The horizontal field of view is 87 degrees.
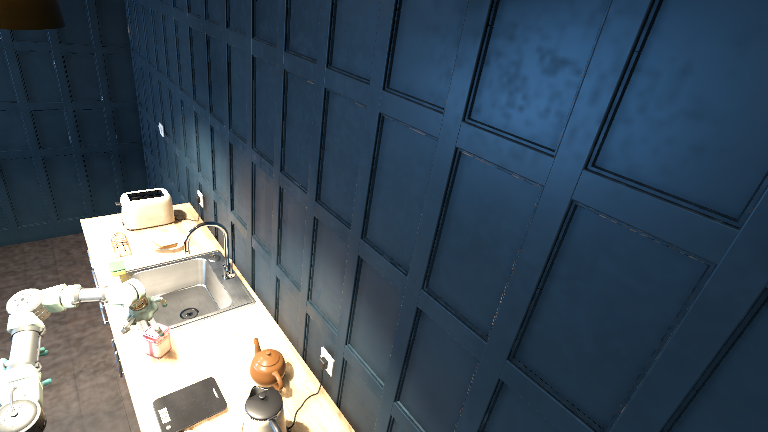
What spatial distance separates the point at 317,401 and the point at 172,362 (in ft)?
2.03

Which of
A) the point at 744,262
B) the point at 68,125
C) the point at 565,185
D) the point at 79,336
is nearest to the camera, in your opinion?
the point at 744,262

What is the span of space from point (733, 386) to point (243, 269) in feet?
6.82

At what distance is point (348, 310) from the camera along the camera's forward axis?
4.517 ft

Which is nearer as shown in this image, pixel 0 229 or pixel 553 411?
pixel 553 411

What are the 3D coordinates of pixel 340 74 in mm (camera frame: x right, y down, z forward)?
(-125, -407, 1161)

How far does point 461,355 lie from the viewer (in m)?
1.01

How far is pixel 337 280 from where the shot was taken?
1430 millimetres

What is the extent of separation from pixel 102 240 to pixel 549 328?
7.989ft

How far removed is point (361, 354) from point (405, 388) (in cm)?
22.5

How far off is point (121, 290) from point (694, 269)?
1.51 meters

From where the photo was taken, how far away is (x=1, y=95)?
306.2 cm

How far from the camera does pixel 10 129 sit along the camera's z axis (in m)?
3.18

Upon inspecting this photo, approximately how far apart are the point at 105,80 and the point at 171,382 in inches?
117.66

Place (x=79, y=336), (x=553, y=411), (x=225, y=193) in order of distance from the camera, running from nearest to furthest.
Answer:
1. (x=553, y=411)
2. (x=225, y=193)
3. (x=79, y=336)

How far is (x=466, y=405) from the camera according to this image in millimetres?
1008

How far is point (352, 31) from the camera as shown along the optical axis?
1.11m

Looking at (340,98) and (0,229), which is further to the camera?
(0,229)

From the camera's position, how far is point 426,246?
101.3cm

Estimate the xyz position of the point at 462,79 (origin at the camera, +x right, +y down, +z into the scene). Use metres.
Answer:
(0.162, -0.282, 0.834)

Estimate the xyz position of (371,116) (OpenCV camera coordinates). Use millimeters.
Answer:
(-34, -268, 1086)

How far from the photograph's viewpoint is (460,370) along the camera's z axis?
1.02 metres
